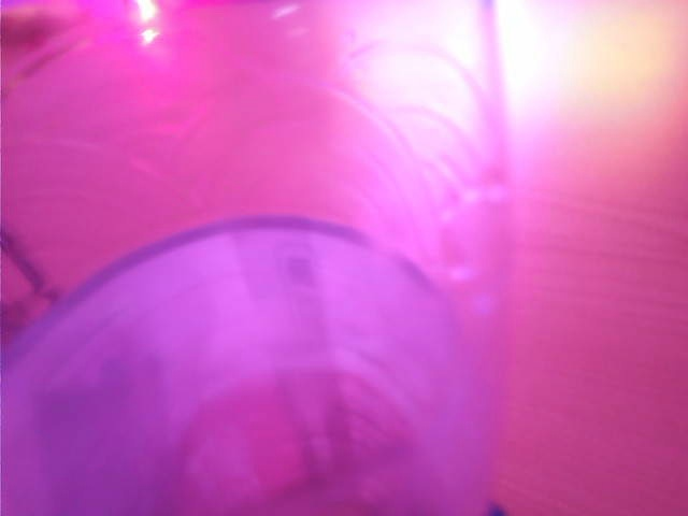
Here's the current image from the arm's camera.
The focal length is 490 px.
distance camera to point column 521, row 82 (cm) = 36
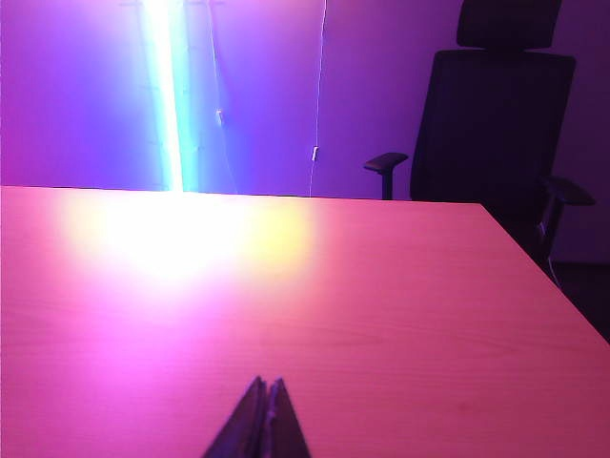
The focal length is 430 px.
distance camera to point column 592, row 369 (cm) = 36
